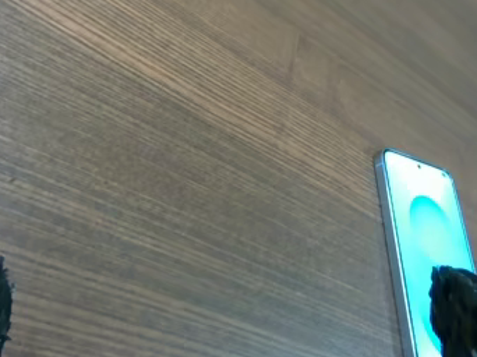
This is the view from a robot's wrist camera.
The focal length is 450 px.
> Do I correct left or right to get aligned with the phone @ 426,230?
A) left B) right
B)
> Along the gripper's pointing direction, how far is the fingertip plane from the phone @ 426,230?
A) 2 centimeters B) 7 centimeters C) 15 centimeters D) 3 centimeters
C)
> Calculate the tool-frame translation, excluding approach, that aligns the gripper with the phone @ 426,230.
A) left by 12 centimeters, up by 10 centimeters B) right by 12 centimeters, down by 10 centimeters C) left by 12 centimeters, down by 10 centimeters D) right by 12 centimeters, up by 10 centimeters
B)
